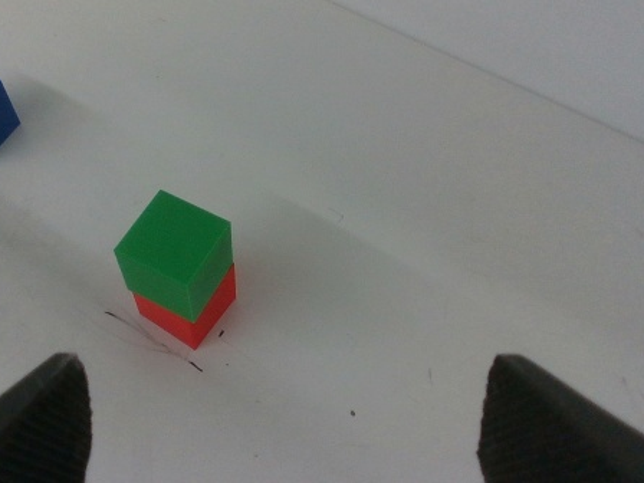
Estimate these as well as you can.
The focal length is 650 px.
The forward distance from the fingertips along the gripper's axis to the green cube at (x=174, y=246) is 25.3 cm.
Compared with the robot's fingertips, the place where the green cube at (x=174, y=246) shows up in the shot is higher.
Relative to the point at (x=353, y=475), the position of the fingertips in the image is higher.
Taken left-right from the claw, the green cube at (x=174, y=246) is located 5.3 cm left.
